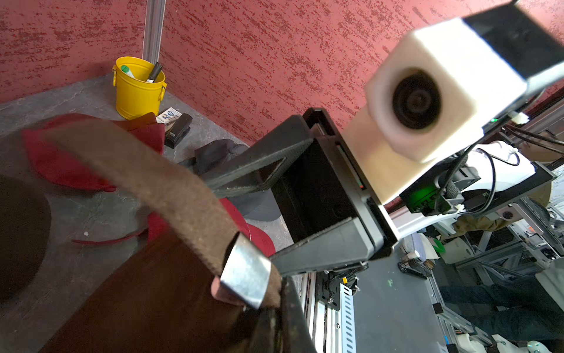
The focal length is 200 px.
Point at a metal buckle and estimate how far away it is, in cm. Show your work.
Location: (245, 271)
Edges: (225, 262), (269, 278)
Span in the image = √((269 - 225)² + (278 - 262)²) = 47 px
Real span ≈ 1.9 cm
Depth = focal length × real span / span in the image = 200 × 1.9 / 47 = 8.1 cm
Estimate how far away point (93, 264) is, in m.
0.313
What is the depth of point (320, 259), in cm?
9.9
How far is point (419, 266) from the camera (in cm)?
73.7
